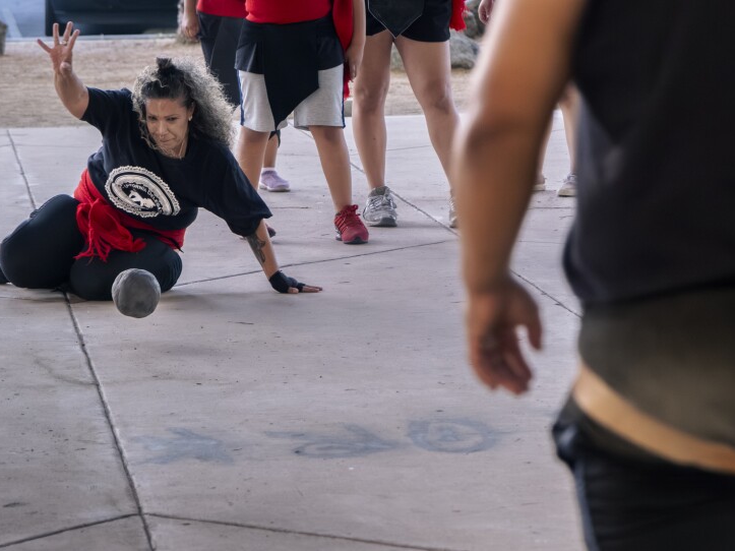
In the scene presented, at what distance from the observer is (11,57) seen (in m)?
14.1

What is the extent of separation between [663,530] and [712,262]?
0.30m

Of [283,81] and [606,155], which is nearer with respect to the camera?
[606,155]

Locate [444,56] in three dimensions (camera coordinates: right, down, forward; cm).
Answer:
(36, -102, 570)

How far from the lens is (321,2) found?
532 centimetres

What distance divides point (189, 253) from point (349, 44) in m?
1.17

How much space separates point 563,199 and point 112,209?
8.58 feet

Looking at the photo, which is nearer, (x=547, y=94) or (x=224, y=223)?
(x=547, y=94)

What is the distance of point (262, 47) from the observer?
5.33 meters

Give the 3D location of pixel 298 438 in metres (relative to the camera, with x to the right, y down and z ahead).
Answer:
(-0.19, 0.44, 3.26)

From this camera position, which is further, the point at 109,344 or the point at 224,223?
the point at 224,223

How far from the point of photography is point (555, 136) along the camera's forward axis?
27.1ft

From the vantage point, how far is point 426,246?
543 cm

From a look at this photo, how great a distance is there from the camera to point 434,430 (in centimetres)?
334

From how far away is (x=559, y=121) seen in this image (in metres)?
9.13

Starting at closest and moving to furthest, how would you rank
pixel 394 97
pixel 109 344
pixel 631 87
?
pixel 631 87 → pixel 109 344 → pixel 394 97

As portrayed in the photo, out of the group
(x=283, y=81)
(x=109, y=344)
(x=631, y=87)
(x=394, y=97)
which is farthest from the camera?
(x=394, y=97)

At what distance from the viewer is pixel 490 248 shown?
1.34 m

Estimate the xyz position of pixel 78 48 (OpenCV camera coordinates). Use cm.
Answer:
(-358, -282, 1502)

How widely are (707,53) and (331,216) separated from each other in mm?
4904

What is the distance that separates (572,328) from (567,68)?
120 inches

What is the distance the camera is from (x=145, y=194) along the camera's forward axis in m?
4.61

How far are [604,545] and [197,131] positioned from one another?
11.4ft
